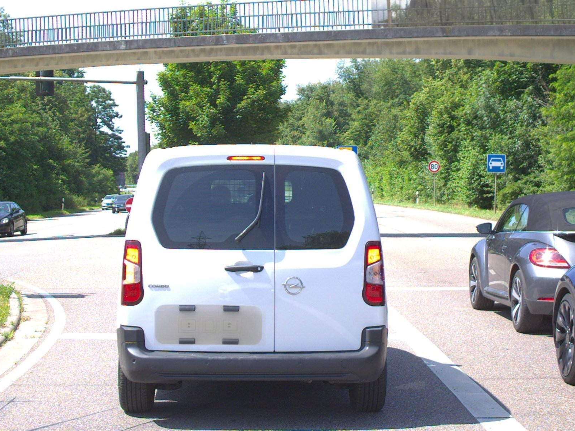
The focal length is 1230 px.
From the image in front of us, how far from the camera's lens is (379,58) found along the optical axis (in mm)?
39068

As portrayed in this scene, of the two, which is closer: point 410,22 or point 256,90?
point 410,22

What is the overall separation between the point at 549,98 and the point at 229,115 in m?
18.9

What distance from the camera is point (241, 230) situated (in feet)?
30.5

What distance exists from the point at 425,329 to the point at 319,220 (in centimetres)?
480

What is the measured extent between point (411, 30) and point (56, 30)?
13651 mm

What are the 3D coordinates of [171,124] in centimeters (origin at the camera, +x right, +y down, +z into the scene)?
(-478, -377, 5098)

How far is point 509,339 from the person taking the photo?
12.7 meters

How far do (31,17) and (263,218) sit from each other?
108 ft

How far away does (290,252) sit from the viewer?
7786 mm

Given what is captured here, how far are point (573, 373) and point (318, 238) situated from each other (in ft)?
7.70

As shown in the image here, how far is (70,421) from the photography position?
802 cm

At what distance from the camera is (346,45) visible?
38.4 meters

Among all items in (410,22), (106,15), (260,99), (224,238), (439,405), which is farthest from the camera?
(260,99)

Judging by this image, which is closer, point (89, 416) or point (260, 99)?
point (89, 416)

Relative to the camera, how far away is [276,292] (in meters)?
7.64

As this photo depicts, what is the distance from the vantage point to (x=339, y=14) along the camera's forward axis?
123 ft

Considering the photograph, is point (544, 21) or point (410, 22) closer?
point (410, 22)

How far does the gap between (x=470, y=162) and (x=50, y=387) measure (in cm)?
6317

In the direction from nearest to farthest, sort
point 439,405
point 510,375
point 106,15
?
point 439,405, point 510,375, point 106,15

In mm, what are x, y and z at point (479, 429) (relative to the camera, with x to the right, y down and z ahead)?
(1224, 1353, 7860)

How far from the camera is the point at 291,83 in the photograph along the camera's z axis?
163ft

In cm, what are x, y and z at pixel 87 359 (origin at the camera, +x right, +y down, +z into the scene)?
(-178, 128, 1094)
